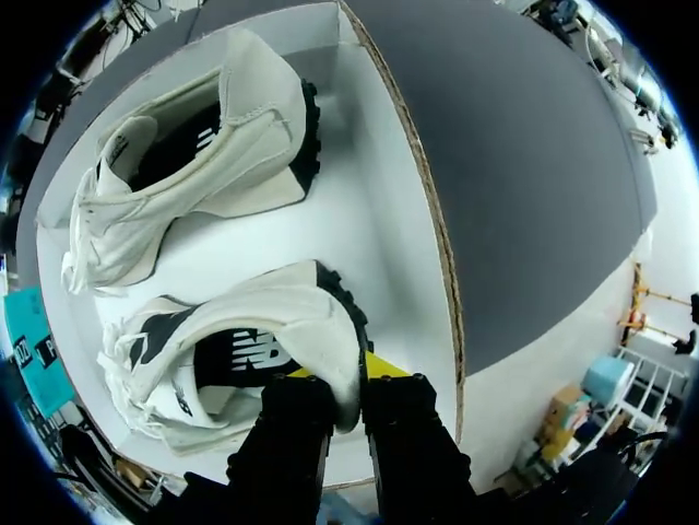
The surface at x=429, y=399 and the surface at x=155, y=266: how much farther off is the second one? Relative to the surface at x=429, y=399, the surface at x=155, y=266 is further back by 9 cm.
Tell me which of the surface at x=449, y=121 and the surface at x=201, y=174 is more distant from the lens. As for the surface at x=449, y=121 and the surface at x=201, y=174, the farther away is the surface at x=449, y=121.
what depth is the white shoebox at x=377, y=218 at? In camera coordinates, the white shoebox at x=377, y=218 has a depth of 17 cm.
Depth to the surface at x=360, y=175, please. The range from the camera to the surface at x=360, y=175 is 17 cm.
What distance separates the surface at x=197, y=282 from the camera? In camera coordinates, the surface at x=197, y=282 has a depth of 17 cm.
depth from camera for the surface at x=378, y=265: From the look of it, the surface at x=378, y=265 is 18 cm from the camera.
